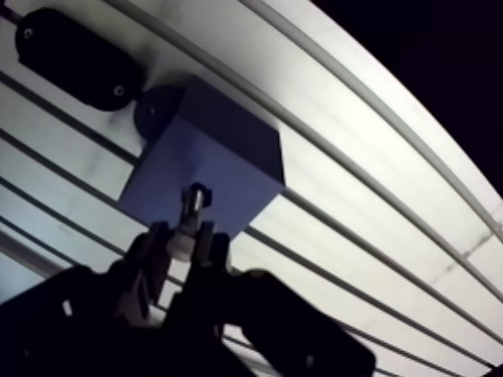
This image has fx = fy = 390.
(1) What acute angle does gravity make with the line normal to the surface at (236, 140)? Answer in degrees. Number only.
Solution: 90
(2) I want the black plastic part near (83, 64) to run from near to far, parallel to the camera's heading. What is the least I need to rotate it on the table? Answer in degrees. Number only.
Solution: 52
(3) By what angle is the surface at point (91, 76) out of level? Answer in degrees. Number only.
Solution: 8
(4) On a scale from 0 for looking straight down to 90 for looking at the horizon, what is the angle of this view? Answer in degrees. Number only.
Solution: 34
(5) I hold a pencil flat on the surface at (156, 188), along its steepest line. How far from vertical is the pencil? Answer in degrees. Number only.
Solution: 87
